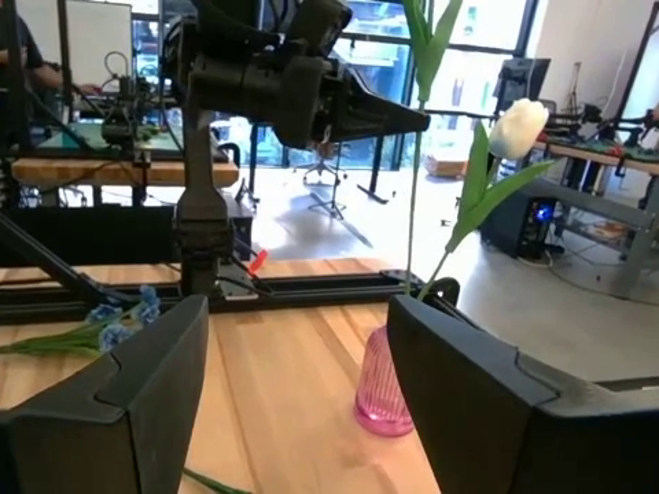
The pink vase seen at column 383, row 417 is located 388mm from the end effector's fingertips.
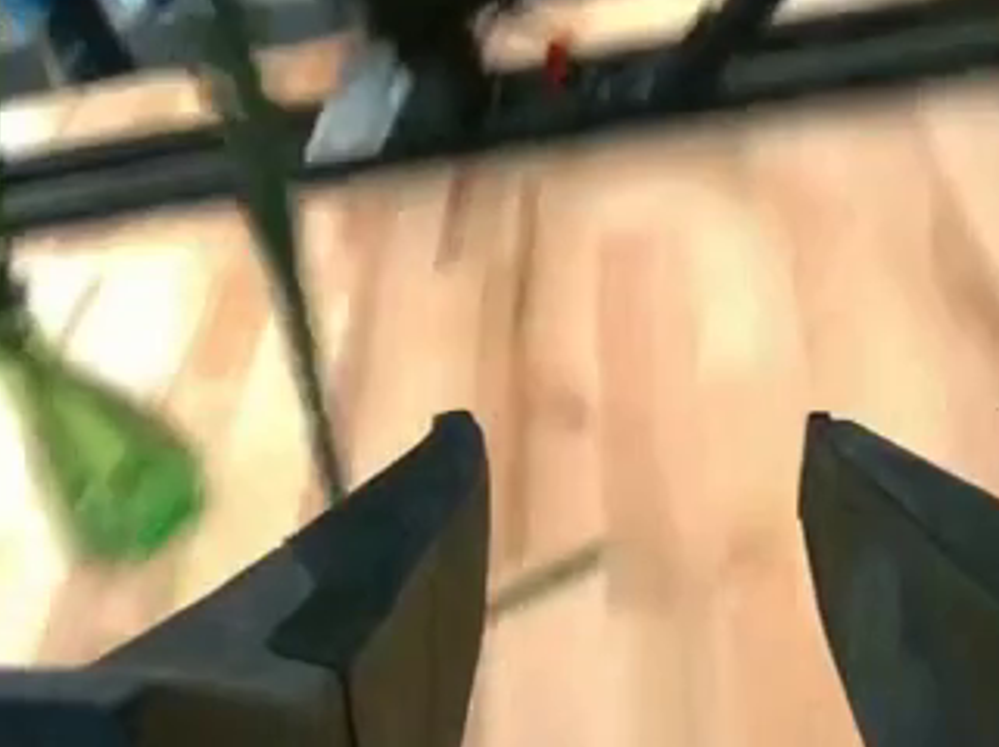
The green vase seen at column 116, row 462 is located 366mm from the end effector's fingertips.
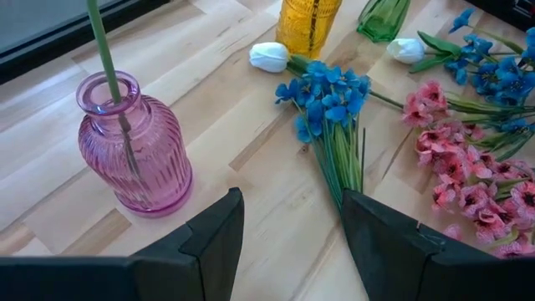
The blue flower seen at column 287, row 93 is located 208mm from the end effector's fingertips.
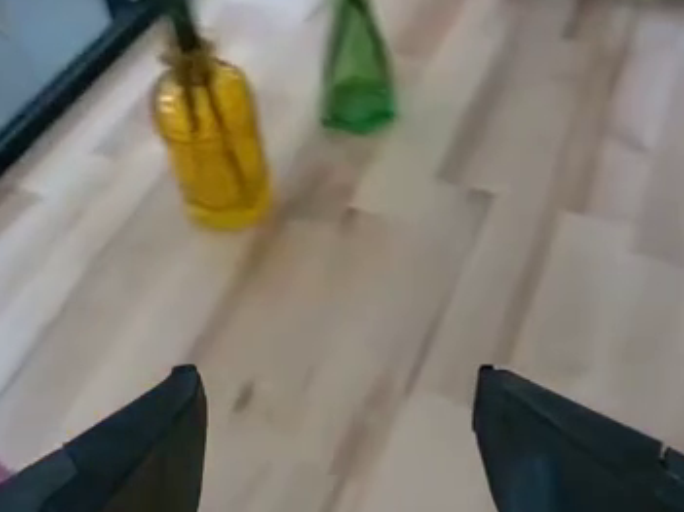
The green vase is located 383mm from the end effector's fingertips.
